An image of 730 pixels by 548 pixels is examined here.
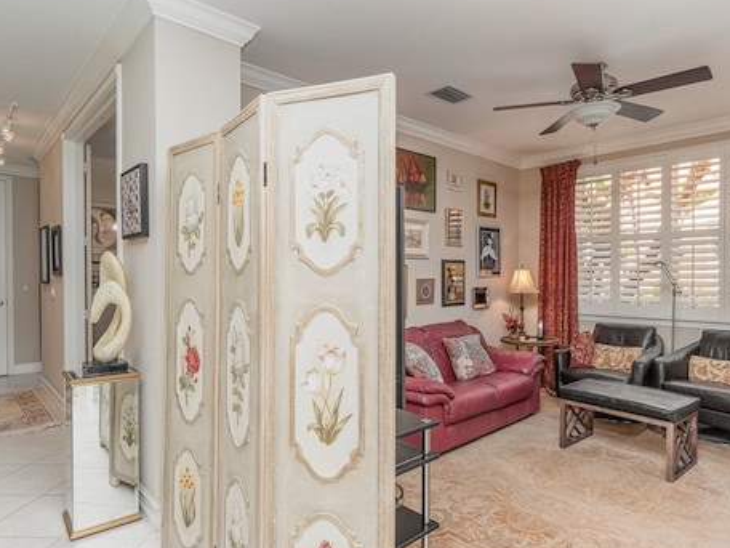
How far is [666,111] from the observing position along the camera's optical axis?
13.0 feet

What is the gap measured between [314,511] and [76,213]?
3.97 metres

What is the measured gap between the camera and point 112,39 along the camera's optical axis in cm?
285

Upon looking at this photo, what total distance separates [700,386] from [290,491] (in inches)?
144

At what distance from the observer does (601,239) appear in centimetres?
506

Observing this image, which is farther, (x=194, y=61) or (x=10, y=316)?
(x=10, y=316)

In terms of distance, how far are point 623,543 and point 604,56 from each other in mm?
2837

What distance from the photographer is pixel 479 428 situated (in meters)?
3.81

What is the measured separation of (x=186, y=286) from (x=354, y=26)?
1.72 meters

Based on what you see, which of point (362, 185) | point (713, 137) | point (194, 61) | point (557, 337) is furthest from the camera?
point (557, 337)

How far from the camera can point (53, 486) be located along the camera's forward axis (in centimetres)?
309

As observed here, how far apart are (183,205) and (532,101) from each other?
3.00 m

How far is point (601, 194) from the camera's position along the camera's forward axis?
507 cm

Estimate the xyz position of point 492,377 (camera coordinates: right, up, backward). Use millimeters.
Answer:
(1148, -921, -4202)

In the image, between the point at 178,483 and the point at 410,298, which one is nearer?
the point at 178,483

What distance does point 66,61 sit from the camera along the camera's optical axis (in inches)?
129

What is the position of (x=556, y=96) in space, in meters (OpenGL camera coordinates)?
(1.56, 1.44, -3.72)

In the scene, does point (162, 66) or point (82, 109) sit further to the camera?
point (82, 109)

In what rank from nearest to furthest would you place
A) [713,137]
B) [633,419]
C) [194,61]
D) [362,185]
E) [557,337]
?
[362,185] < [194,61] < [633,419] < [713,137] < [557,337]

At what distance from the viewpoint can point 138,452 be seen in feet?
8.70

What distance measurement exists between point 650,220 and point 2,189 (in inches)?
299

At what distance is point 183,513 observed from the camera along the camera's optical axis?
2.06 metres

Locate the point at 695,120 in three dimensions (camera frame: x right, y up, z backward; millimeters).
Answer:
(3099, 1432, -4193)
